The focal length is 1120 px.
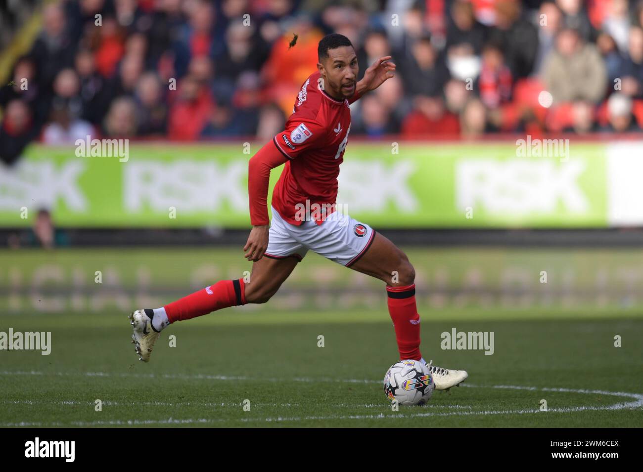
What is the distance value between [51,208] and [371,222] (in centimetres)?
566

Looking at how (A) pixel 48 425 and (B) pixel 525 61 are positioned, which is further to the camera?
(B) pixel 525 61

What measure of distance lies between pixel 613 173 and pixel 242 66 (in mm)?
7217

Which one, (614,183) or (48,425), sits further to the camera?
(614,183)

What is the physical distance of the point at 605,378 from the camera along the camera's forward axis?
8.68 metres

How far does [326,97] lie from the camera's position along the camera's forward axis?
295 inches

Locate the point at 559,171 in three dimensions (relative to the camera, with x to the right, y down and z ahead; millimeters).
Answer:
(4149, -1131, 19469)

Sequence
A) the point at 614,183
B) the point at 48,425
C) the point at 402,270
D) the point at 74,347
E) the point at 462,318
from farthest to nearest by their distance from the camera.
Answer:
the point at 614,183 > the point at 462,318 > the point at 74,347 > the point at 402,270 > the point at 48,425

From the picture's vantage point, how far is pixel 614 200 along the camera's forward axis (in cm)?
1958

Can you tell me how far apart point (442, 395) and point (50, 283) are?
912 centimetres

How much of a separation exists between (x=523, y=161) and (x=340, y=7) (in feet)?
17.7

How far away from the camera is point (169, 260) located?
18.7m

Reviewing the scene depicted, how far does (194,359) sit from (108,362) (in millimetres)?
753

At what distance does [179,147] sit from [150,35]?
311 centimetres

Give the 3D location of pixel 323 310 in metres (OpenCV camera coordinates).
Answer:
(0.02, 0.89, 13.41)

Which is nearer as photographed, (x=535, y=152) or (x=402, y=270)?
(x=402, y=270)

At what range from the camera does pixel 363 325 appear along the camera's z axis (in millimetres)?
12266

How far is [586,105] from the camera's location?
2066 centimetres

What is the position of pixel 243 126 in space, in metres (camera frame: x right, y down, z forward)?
(-1.45, -2.02, 20.58)

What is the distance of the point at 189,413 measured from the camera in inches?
273

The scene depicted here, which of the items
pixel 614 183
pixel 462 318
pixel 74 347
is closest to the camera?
pixel 74 347

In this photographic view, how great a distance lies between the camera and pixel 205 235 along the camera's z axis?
20016 millimetres

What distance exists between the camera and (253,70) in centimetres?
2138
